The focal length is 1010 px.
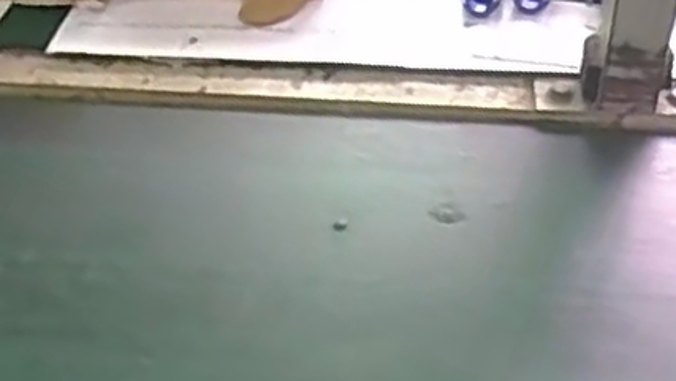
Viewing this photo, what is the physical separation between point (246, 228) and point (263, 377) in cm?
11.0

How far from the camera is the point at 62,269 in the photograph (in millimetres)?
597

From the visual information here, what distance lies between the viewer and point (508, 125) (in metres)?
0.69

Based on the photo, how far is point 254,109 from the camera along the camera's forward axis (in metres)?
0.70

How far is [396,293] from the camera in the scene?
22.57 inches

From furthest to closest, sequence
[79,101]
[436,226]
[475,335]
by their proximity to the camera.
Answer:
[79,101], [436,226], [475,335]

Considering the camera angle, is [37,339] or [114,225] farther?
[114,225]

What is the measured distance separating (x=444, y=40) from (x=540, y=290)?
0.24 meters

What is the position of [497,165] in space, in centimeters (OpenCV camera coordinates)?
(10.5, -1.7, 65.7)

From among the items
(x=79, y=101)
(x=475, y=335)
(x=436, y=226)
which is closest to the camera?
(x=475, y=335)

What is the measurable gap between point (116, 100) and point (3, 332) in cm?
21.0

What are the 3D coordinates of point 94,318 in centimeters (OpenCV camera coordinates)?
(-13.2, 6.9, 56.7)

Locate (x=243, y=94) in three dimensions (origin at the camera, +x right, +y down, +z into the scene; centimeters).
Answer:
(-6.6, -6.8, 71.8)

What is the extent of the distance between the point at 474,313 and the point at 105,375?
19.9cm

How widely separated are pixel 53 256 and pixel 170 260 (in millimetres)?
68

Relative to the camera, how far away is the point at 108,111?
0.71 m

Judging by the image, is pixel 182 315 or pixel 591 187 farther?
pixel 591 187

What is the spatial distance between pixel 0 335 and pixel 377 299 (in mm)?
201

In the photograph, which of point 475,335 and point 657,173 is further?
point 657,173

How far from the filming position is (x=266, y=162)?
0.65 meters

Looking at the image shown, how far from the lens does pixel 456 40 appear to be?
2.474 feet

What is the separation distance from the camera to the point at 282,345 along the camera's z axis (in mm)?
544

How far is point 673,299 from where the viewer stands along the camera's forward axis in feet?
1.89
